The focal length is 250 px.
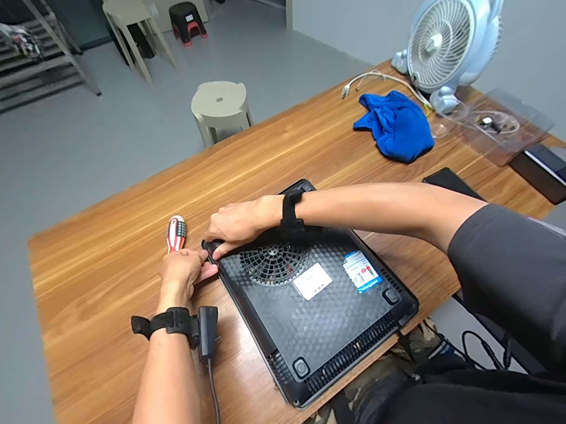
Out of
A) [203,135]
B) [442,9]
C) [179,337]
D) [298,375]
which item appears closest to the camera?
[179,337]

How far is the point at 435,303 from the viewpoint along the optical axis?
462 millimetres

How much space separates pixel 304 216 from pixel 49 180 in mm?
2494

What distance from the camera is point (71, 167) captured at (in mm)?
2034

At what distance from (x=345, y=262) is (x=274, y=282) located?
0.13 metres

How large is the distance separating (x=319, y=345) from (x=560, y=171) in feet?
1.93

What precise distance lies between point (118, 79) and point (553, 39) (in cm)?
245.4

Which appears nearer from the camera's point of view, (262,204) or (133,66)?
(262,204)

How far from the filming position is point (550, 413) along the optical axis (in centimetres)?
19.7

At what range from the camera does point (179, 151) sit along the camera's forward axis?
2.29 metres

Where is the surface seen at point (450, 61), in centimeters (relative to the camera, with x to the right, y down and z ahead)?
(41.3, -37.3, 61.8)

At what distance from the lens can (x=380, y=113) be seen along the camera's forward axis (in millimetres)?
639

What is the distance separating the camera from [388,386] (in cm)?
50.6

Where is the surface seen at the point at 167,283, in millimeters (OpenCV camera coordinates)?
(-170, 105, 369)

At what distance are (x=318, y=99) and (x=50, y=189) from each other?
2.34 meters

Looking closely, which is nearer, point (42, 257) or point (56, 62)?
point (42, 257)

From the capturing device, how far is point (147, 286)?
0.49 meters

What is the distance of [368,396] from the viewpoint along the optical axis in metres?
0.51

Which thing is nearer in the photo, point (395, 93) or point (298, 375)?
point (298, 375)

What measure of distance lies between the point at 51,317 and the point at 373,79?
1.00 metres

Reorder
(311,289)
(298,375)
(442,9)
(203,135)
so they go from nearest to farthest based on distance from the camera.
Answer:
(298,375) < (311,289) < (442,9) < (203,135)

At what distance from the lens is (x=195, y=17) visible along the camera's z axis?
224.7 centimetres

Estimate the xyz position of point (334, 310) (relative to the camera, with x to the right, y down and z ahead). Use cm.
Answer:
(8.2, 15.8, 40.1)
